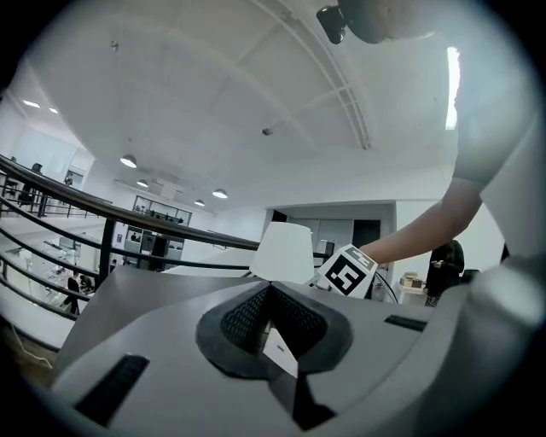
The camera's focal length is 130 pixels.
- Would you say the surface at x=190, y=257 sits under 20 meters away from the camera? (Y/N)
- Y
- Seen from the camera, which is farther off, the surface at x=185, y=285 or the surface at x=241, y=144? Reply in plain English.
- The surface at x=241, y=144 is further away.
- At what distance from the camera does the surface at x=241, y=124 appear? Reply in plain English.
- I'd say 2.75 meters.
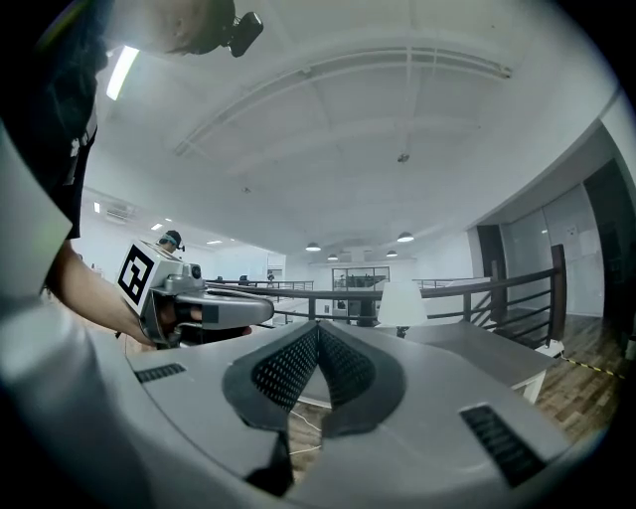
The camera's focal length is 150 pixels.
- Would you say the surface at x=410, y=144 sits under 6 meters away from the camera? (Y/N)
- Y
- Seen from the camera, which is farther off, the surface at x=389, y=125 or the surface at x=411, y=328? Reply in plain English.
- The surface at x=389, y=125 is further away.
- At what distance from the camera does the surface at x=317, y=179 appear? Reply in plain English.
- I'd say 3.70 meters.
